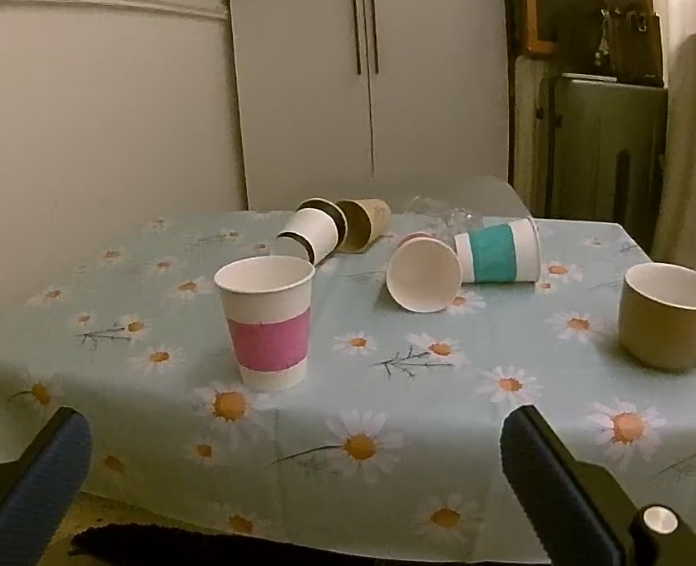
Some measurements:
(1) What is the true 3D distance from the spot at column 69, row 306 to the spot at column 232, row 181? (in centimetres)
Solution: About 146.1 cm
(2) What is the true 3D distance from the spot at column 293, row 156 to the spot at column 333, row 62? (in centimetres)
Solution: About 39.4 cm
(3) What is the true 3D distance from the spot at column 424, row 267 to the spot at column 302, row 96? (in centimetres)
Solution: About 149.1 cm
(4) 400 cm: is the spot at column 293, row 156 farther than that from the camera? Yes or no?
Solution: No
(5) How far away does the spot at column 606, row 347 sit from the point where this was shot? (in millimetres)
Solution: About 429 mm
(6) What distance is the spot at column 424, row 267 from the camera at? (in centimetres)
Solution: About 50.1 cm
